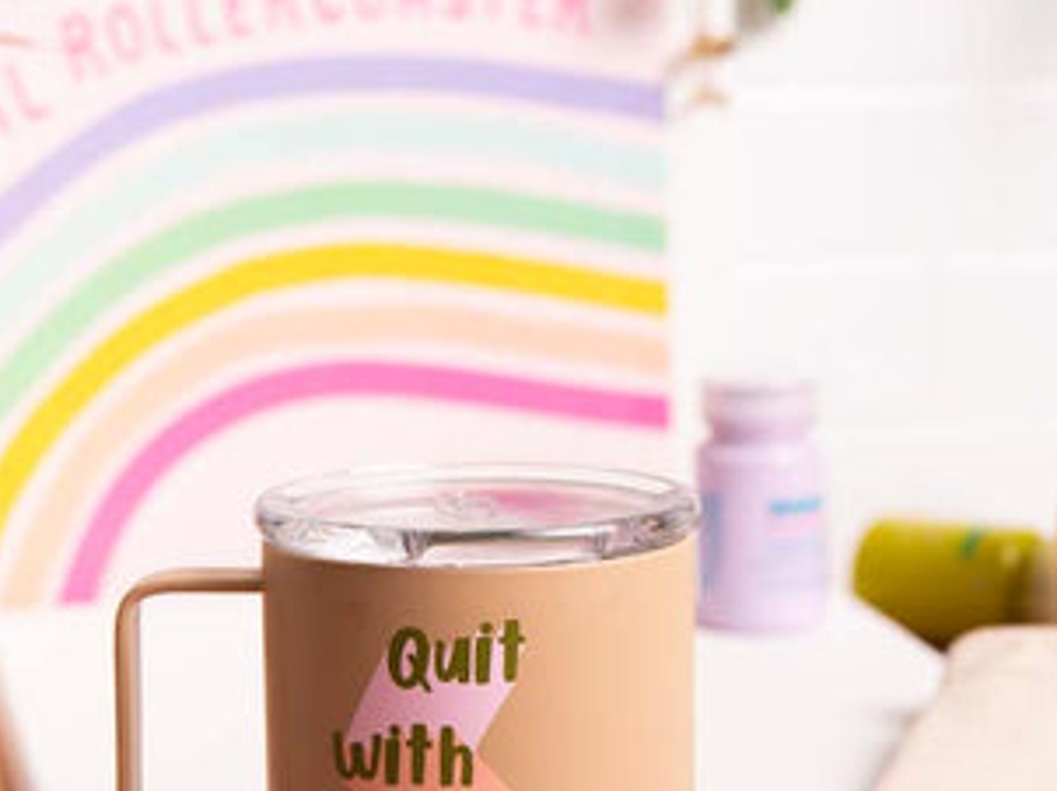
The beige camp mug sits 806 mm from the camera.
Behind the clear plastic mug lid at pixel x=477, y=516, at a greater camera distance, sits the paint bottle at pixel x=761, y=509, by 323 mm.
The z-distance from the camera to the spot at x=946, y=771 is 968 mm.
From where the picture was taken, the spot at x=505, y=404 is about 1261 mm away.
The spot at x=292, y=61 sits 1219 mm from the camera.
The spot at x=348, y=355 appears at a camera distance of 1239 mm.
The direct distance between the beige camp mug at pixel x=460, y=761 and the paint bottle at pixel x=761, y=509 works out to 386 mm.
